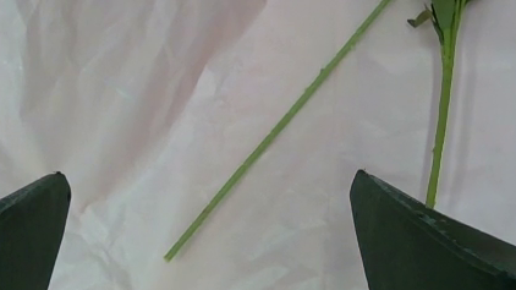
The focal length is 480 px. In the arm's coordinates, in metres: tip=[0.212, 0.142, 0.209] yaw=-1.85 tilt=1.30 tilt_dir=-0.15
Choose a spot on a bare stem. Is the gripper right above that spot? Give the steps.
Bare stem: at (290, 114)
Where the gripper would land: (336, 256)
Offset right in the picture ≈ -0.025 m
Offset up in the picture ≈ 0.105 m
Picture right, in the arm's axes = (cos(yaw), sin(yaw)) = (cos(-1.85), sin(-1.85)) = (-0.276, -0.961)
Picture up, in the arm's axes = (-sin(yaw), cos(yaw)) = (0.961, -0.276)
Move = offset right × picture right + offset up × picture up = -0.025 × (-0.276, -0.961) + 0.105 × (0.961, -0.276) = (0.108, -0.005) m
Target = tip + move = (0.212, 0.142) + (0.108, -0.005) = (0.320, 0.137) m
Distance to move = √(0.108² + (-0.005)²) = 0.108 m
Lined up (within 0.02 m)? 0.108 ≥ 0.02, so no
